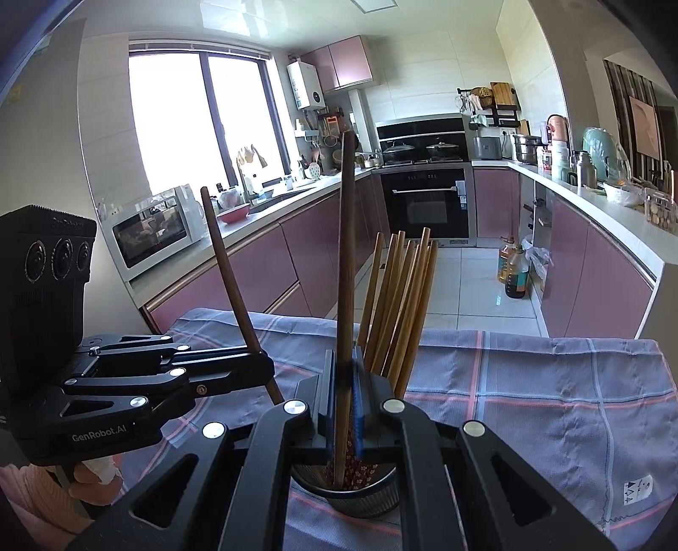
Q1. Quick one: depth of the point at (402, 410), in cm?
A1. 7.7 cm.

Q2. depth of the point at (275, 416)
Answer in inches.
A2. 2.9 in.

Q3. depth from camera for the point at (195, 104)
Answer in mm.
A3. 1244 mm.

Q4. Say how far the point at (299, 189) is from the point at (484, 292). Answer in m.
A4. 1.509 m.

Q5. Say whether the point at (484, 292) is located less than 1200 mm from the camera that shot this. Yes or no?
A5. No.

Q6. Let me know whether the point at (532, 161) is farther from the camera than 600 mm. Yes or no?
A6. Yes.

